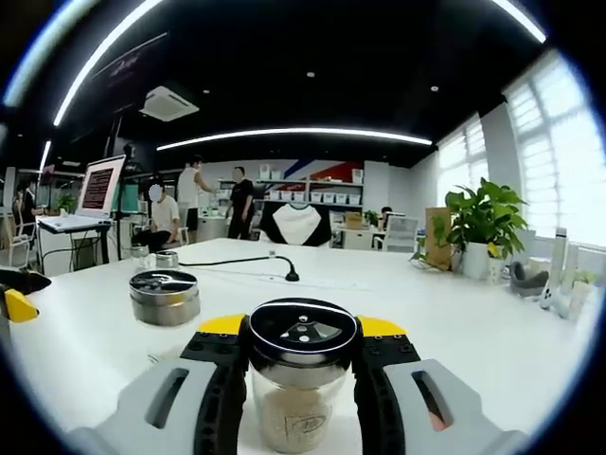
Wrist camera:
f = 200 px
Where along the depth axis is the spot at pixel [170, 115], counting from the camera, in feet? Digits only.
7.9

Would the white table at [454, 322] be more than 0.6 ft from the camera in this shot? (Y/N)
Y

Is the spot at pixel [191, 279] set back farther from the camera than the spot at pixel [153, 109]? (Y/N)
N

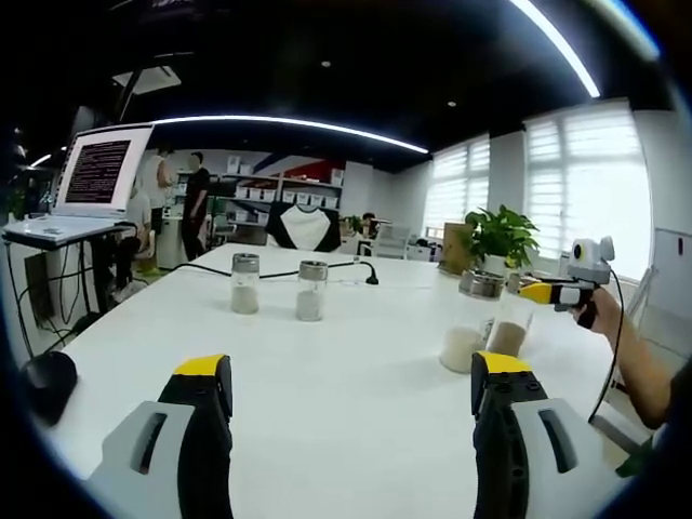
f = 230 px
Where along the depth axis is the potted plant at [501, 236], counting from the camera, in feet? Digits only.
2.7

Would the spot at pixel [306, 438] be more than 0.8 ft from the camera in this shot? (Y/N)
N

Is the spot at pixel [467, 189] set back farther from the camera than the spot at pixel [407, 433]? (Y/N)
Y

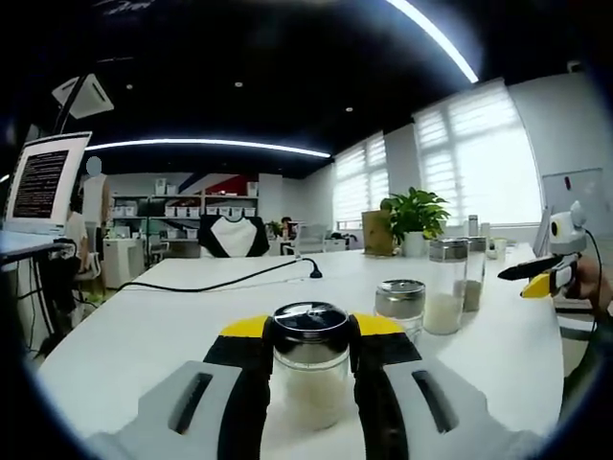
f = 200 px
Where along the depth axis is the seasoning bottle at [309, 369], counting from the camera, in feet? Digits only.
0.3

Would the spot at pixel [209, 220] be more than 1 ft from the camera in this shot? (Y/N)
Y

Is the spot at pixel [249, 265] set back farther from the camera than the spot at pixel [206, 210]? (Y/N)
N

